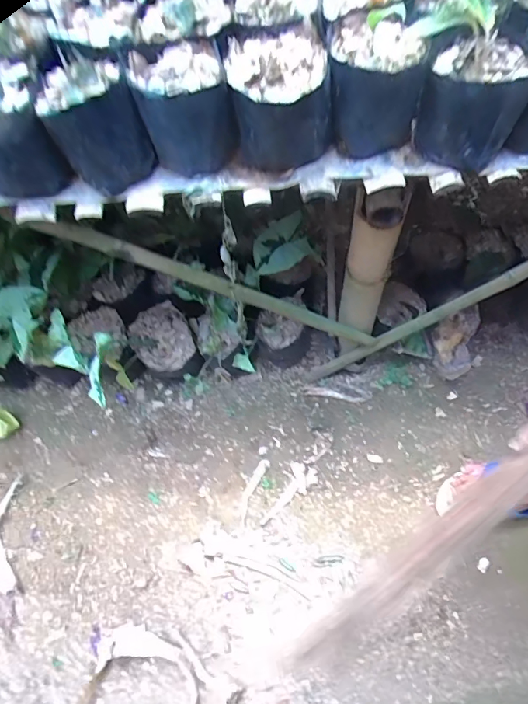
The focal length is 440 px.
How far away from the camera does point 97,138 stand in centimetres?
42.5

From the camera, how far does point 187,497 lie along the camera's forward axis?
2.808 ft

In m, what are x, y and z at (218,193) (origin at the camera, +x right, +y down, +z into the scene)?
(-0.047, -0.164, 0.452)

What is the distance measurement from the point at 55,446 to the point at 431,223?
98.6cm

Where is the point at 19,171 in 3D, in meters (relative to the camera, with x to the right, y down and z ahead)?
(-0.251, -0.186, 0.449)

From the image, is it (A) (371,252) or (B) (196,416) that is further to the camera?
(B) (196,416)

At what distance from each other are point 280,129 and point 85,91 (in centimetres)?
18.4

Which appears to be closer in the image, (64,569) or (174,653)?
(174,653)

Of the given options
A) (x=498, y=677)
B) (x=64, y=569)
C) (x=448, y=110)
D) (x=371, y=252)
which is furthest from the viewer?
(x=64, y=569)

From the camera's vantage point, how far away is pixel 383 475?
84.4 cm

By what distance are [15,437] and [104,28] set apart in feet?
2.612

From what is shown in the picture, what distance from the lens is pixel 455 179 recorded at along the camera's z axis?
0.446m

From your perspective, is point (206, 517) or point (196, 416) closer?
point (206, 517)

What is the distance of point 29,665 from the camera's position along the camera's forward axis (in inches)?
29.19

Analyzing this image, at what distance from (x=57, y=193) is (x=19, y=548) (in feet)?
2.231

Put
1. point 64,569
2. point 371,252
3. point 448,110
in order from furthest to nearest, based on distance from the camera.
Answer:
point 64,569 → point 371,252 → point 448,110

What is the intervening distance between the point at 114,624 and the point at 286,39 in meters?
0.886

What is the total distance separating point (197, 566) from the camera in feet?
2.587

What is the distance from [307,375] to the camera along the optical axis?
935 mm

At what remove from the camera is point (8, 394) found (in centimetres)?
96.6

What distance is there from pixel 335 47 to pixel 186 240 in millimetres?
564

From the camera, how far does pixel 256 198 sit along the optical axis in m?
0.456

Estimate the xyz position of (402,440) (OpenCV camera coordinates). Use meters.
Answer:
(0.276, 0.176, 0.871)
